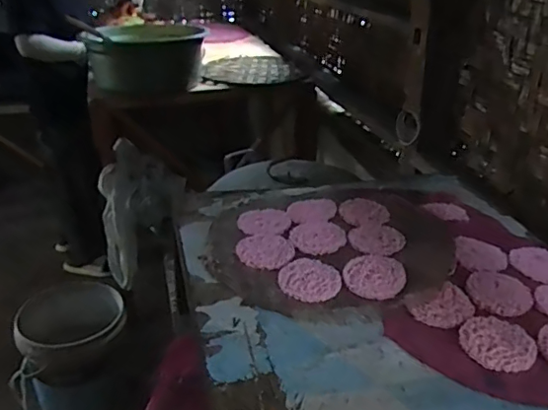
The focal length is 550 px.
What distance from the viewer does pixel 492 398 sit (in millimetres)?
554

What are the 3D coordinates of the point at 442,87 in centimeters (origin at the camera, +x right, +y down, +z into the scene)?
(39.8, -27.8, 130.1)

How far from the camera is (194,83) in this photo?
1.783 m

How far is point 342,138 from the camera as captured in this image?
167.8cm

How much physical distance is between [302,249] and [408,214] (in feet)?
0.660

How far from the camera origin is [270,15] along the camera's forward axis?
2.724m

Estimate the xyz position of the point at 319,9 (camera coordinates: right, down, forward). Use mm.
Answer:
(171, -738, 2079)

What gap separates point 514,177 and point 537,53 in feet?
0.825

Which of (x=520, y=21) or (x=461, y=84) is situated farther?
(x=461, y=84)

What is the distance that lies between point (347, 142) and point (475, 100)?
45.2 centimetres

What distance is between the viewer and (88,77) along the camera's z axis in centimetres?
181.1

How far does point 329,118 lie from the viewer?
182.6cm

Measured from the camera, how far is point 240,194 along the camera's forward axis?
959mm

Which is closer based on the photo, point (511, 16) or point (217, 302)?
point (217, 302)

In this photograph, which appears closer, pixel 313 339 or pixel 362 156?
pixel 313 339

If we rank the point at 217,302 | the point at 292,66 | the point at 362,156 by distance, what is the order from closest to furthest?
the point at 217,302 < the point at 362,156 < the point at 292,66

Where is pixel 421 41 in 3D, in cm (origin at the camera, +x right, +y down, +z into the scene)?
(34.0, -37.7, 127.5)

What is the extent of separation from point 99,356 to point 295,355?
1.168 m

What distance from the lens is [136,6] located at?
2.108 metres

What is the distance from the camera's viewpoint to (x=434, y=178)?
1.034 metres

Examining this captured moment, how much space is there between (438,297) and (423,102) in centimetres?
75.0

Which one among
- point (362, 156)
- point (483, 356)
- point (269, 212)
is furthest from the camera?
point (362, 156)

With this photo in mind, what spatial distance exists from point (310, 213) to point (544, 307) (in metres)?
0.354
